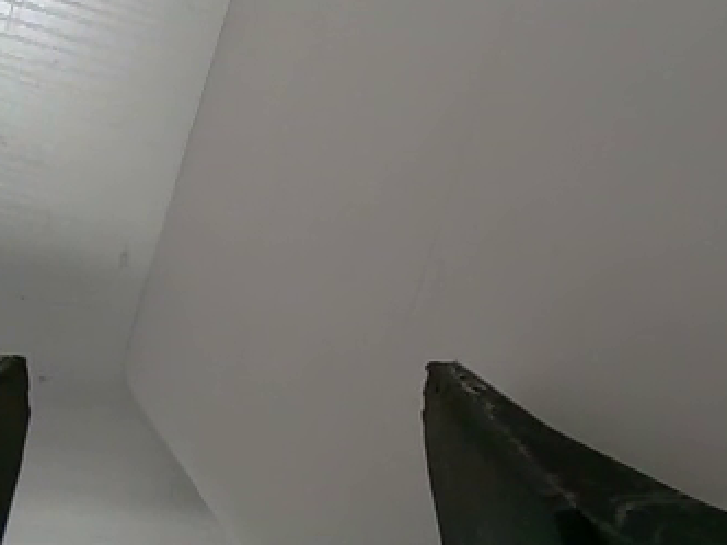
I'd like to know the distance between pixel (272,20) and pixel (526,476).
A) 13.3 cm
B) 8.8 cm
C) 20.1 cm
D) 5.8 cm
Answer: C
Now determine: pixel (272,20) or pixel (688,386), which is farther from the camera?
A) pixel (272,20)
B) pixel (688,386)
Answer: A
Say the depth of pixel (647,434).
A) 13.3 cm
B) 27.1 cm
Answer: A
